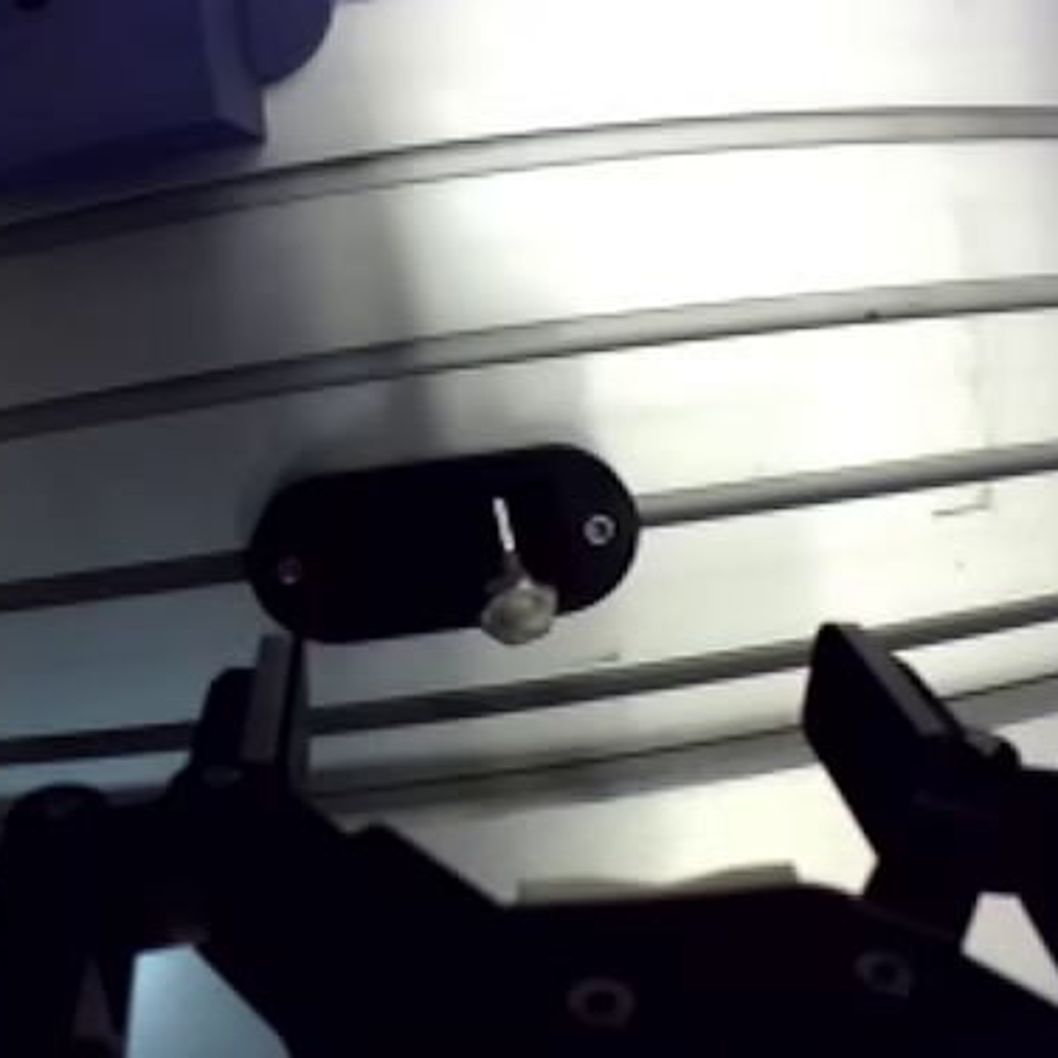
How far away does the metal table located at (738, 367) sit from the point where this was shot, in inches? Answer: 10.9 in or so.
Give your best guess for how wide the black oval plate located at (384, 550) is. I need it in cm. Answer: Close to 4.3 cm.
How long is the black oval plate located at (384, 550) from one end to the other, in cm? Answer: 10.4 cm, roughly.
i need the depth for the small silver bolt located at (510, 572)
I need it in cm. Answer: I'd say 24.9 cm.
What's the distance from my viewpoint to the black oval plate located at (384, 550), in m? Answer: I'd estimate 0.282 m.
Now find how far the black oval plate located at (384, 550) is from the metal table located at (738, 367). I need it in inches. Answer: Roughly 4.2 in in a straight line.
